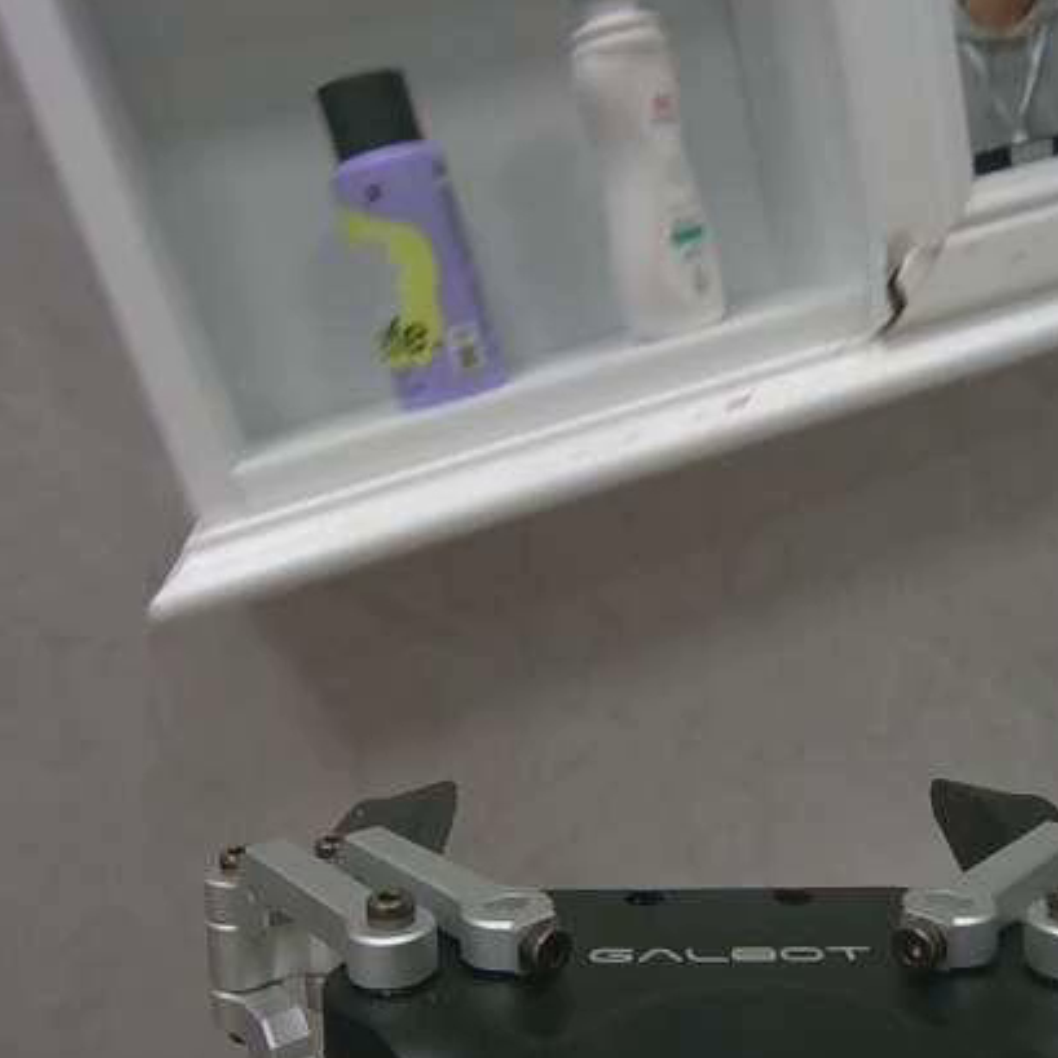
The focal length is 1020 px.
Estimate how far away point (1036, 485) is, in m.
0.58
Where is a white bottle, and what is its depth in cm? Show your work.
Pixel: (642, 148)
Edges: (595, 148), (681, 129)
Size in the image = √((681 - 595)² + (148 - 129)²) = 88 px
Real size ≈ 3.5 cm
Distance = focal length × real size / size in the image = 1020 × 3.5 / 88 = 40.6 cm
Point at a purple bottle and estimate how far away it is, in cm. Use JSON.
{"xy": [412, 244], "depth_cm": 37.6}
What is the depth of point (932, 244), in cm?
40.6
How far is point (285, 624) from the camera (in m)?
0.48
